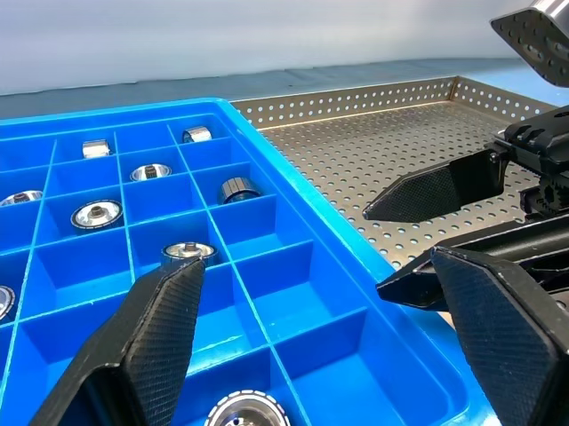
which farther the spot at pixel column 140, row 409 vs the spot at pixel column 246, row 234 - The spot at pixel column 246, row 234
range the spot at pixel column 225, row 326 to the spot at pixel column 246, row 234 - 7.6 cm
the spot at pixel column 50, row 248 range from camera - 19.9 cm
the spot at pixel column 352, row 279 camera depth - 18.0 cm
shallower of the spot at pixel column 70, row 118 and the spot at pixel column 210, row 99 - The spot at pixel column 70, row 118
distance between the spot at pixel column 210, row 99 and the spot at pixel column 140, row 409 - 35.2 cm
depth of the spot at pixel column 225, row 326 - 20.2 cm
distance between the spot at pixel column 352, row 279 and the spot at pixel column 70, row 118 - 28.9 cm
